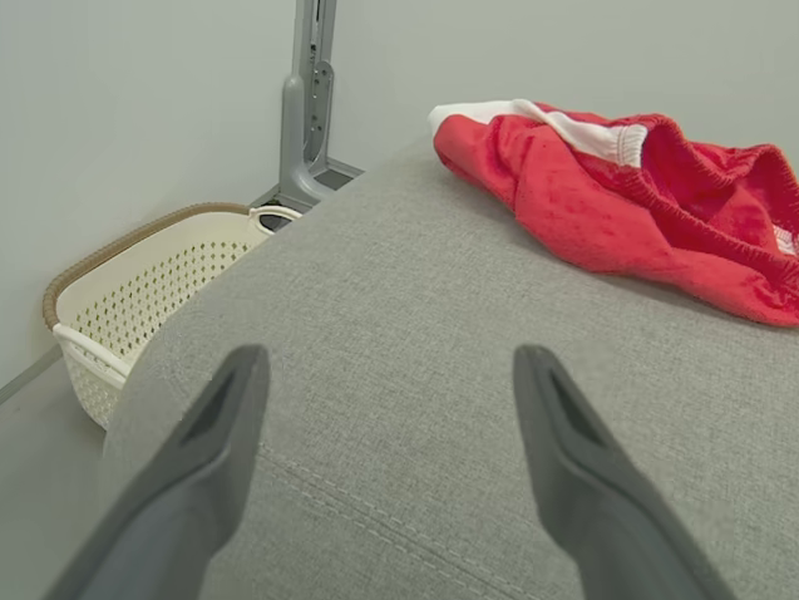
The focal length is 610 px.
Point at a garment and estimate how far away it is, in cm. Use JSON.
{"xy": [654, 207], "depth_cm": 34.5}
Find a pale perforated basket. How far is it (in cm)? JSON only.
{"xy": [124, 289], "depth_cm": 68.3}
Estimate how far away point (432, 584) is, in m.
0.242
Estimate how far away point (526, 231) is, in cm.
38.5
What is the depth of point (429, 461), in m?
0.257
